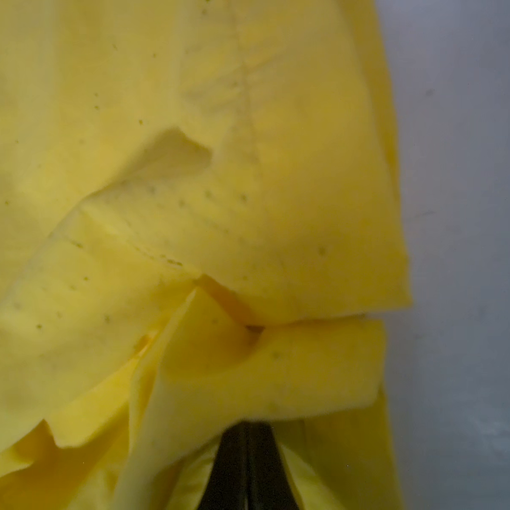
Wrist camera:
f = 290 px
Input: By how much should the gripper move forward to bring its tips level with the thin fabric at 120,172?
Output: 3.8 centimetres.
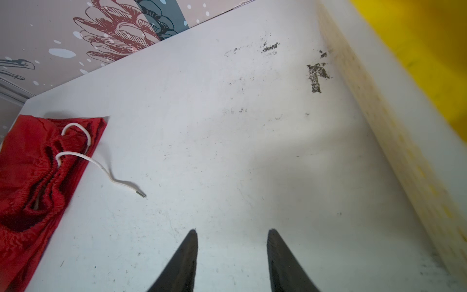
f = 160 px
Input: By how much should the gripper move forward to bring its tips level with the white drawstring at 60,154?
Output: 19.6 centimetres.
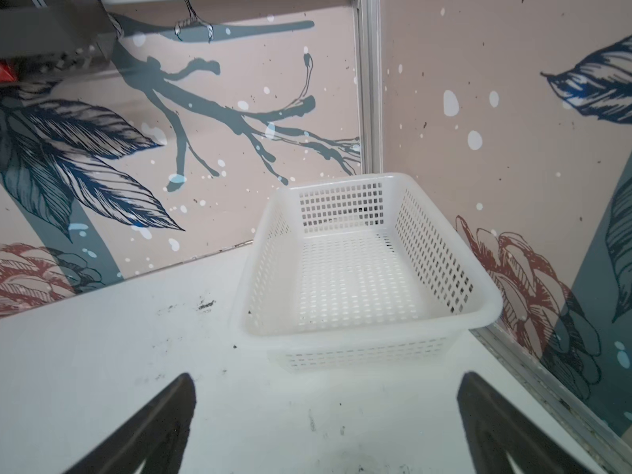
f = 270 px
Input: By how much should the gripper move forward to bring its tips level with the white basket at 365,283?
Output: 28.6 centimetres.
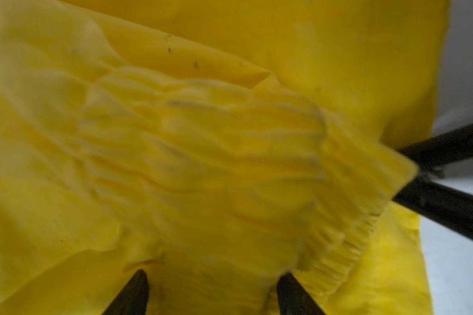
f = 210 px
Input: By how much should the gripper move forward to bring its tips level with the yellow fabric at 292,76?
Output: 3.7 centimetres.
